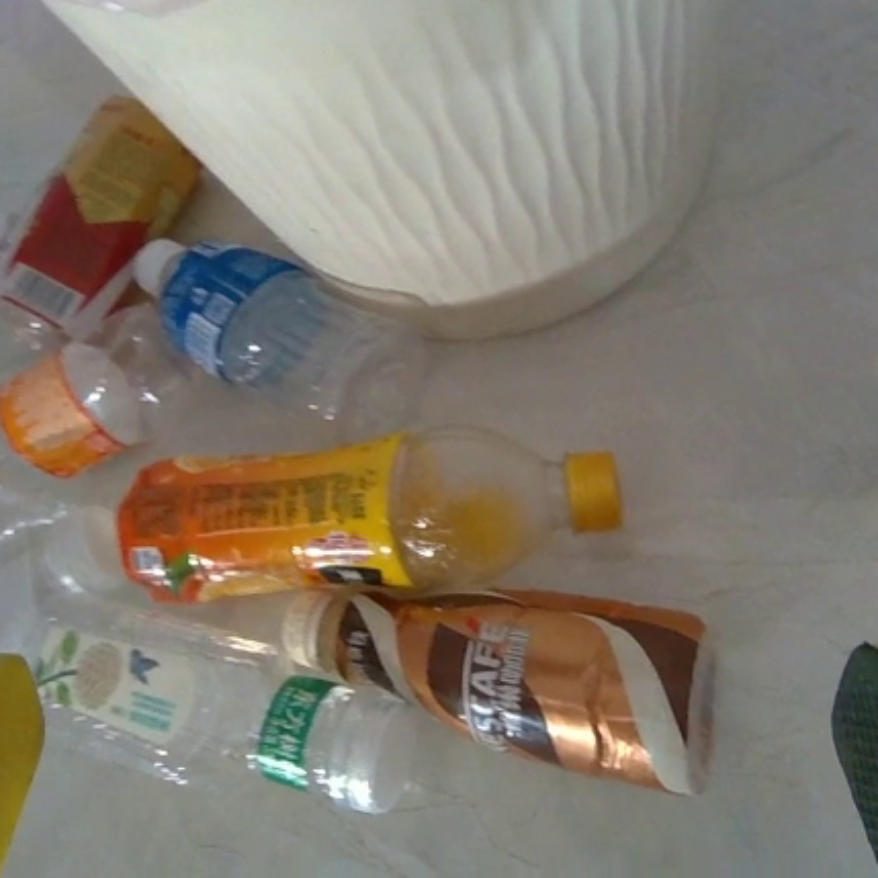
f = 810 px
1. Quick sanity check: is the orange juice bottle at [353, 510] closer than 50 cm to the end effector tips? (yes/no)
Yes.
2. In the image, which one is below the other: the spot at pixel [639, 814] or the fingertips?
The spot at pixel [639, 814].
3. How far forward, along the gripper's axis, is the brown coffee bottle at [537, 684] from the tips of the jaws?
12.3 cm.
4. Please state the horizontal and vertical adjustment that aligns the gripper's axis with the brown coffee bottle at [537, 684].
Right 3.4 cm; down 12.7 cm.
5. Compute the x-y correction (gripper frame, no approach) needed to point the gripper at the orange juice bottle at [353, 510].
Left 2.9 cm; down 10.2 cm.
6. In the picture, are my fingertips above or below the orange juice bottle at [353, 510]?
Below.
